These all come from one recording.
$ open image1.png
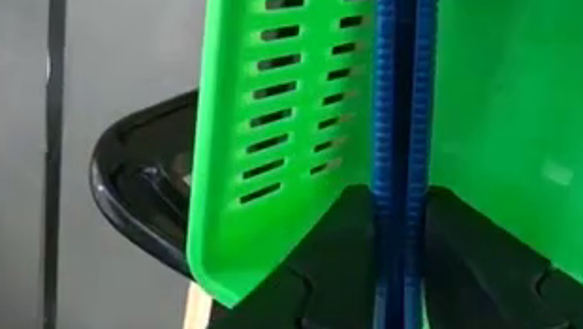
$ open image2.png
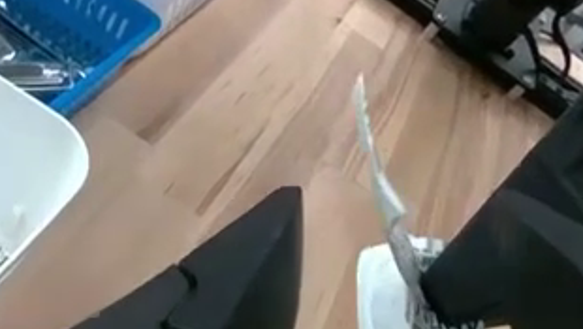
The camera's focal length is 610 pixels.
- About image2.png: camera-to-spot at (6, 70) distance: 33.0 centimeters.
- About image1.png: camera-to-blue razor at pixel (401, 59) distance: 8.7 centimeters.
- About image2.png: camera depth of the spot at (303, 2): 52.9 centimeters.
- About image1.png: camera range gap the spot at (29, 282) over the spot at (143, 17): 82.2 centimeters.
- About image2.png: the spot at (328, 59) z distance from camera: 49.3 centimeters.
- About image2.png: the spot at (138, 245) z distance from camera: 31.9 centimeters.
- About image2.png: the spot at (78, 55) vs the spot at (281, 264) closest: The spot at (281, 264).
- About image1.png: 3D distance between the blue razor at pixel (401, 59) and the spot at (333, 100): 6.9 centimeters.
